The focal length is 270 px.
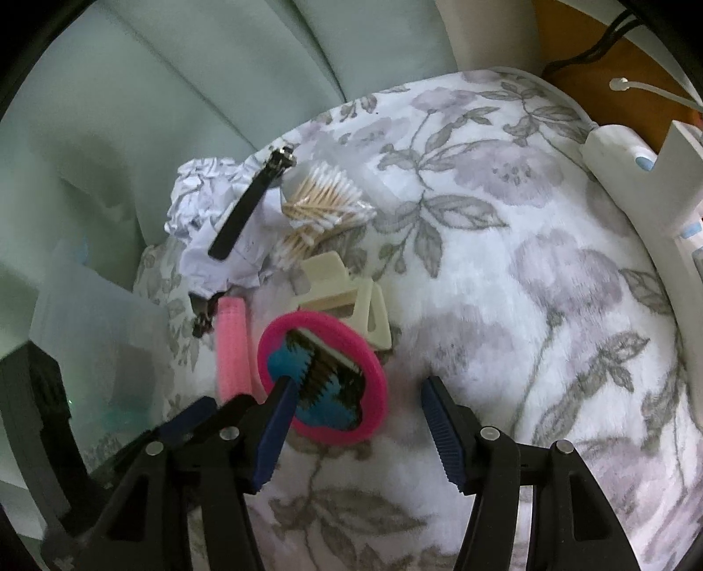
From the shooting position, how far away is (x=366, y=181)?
18.6 cm

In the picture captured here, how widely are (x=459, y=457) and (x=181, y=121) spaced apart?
0.343 metres

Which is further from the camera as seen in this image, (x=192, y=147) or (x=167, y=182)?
(x=167, y=182)

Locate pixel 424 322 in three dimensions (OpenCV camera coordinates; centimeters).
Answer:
(3.5, 0.8, 13.3)

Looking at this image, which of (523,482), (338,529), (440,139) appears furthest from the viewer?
(440,139)

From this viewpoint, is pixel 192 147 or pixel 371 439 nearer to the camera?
pixel 371 439

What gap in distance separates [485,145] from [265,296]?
0.195m

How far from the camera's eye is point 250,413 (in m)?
0.086

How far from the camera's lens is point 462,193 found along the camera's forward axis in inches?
5.69

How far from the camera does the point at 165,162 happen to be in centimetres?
22.7

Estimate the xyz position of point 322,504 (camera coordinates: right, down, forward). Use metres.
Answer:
(-0.018, 0.110, 0.121)

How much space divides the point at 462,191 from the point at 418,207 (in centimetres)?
3.0

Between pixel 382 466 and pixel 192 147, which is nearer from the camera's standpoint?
pixel 382 466

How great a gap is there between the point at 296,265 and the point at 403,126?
15.1cm

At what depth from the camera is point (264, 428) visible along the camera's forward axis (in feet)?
0.259

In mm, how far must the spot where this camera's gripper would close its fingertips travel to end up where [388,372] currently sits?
16

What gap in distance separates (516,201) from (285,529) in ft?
0.800

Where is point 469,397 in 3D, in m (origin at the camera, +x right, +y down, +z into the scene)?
(0.051, 0.041, 0.109)

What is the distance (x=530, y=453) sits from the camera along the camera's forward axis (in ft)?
0.204

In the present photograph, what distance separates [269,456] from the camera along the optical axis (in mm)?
75

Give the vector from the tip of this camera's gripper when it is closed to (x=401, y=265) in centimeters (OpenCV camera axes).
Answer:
(2.5, -6.0, 2.0)

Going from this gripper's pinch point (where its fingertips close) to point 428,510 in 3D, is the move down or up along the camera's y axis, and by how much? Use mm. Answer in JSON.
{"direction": "down", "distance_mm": 59}

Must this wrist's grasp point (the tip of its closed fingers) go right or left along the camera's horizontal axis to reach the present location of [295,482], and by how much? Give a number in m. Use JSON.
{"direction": "left", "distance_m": 0.037}

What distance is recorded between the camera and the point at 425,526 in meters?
0.094

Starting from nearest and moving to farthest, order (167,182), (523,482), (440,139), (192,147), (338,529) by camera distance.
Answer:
1. (523,482)
2. (338,529)
3. (440,139)
4. (192,147)
5. (167,182)

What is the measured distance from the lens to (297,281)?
0.593 ft

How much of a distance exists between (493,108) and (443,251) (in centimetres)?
15.0
